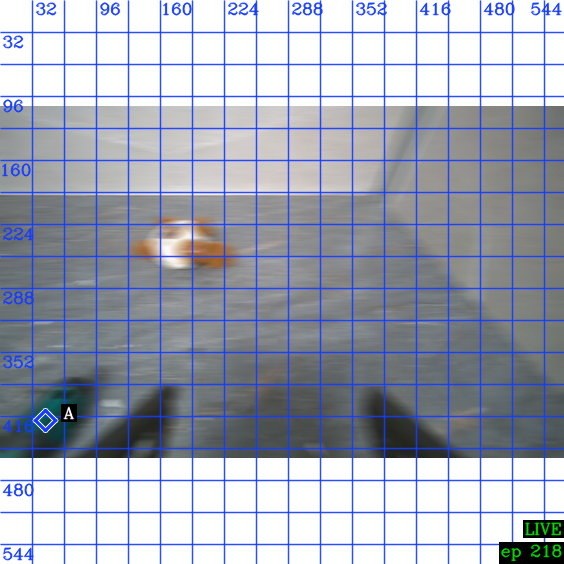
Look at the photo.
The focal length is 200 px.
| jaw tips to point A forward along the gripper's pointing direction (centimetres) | 1.6 |
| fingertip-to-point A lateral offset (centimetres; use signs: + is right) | -14.6 |
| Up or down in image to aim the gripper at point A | down |
